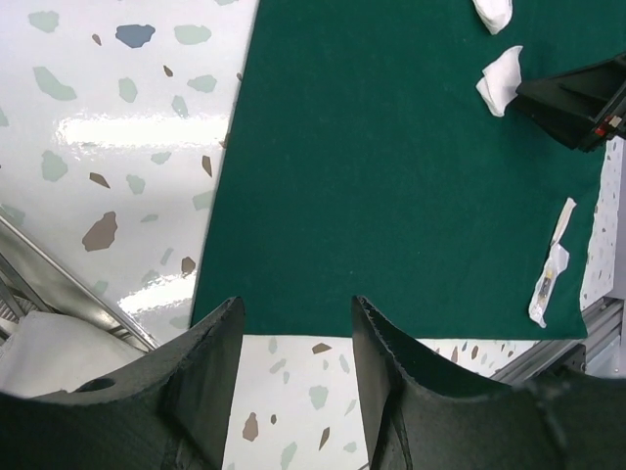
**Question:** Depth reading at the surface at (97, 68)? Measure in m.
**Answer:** 0.185 m

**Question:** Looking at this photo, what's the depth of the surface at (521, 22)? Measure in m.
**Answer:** 0.402 m

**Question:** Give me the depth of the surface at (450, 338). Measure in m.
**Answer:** 0.393 m

